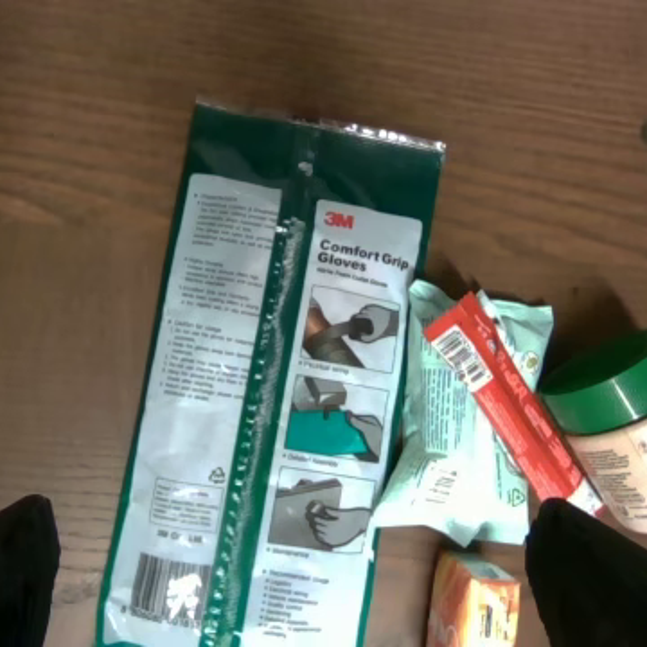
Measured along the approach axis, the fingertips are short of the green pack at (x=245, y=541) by 144 millimeters.
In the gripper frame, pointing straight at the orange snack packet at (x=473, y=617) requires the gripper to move down.
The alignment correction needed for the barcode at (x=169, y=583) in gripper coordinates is 58 millimeters left and 169 millimeters down.
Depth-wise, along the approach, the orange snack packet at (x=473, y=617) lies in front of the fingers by 108 millimeters.
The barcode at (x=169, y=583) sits 221 millimeters from the gripper's fingertips.
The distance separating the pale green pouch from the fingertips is 215 millimeters.
